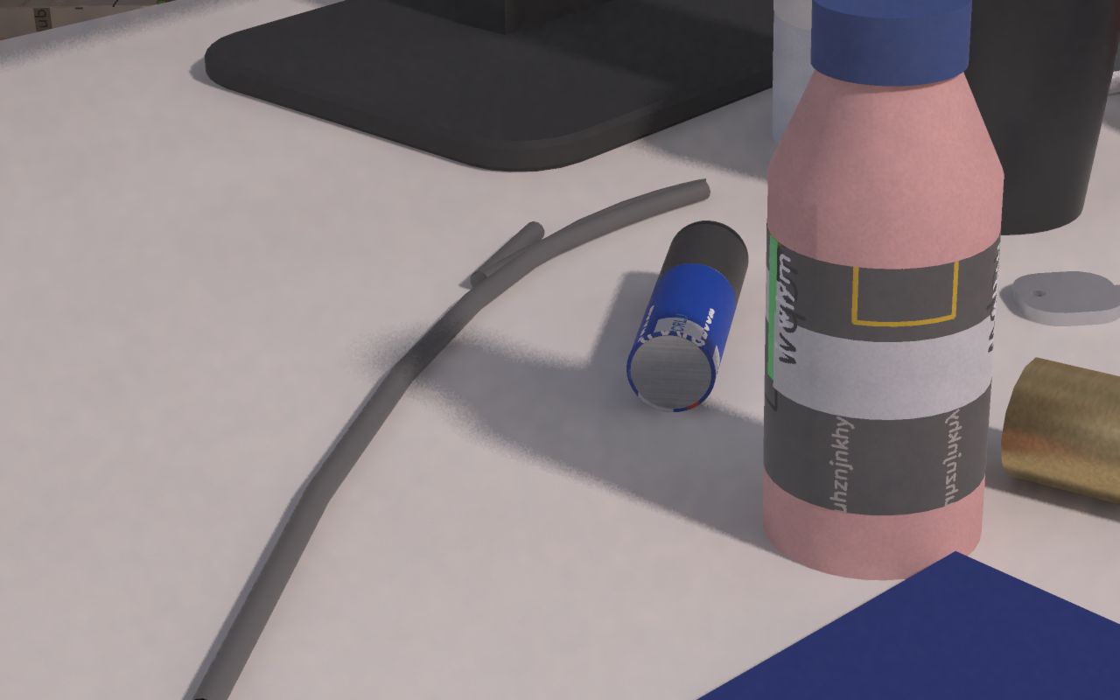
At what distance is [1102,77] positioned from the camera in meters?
0.59

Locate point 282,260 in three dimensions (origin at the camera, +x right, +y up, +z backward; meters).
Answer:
(-0.077, 0.025, -0.603)

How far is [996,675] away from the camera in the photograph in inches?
15.63

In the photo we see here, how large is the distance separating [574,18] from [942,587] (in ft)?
1.28

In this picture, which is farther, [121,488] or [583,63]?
[583,63]

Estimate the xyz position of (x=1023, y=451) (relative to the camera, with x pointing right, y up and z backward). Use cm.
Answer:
(9.8, -2.2, -46.4)

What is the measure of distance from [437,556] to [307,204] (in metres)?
0.21

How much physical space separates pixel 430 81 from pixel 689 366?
23.6cm

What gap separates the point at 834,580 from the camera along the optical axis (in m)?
0.44

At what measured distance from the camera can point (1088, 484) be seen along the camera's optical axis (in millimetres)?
459

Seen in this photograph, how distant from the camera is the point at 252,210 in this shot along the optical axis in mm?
638

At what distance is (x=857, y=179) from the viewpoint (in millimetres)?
409

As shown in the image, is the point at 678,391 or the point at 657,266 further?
the point at 657,266

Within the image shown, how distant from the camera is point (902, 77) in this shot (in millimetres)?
405

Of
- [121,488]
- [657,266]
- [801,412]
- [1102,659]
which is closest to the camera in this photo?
[1102,659]

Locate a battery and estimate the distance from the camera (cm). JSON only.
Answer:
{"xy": [689, 318], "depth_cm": 51.0}

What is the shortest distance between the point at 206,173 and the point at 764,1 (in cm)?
22.8

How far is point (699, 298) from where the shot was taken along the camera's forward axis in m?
0.52
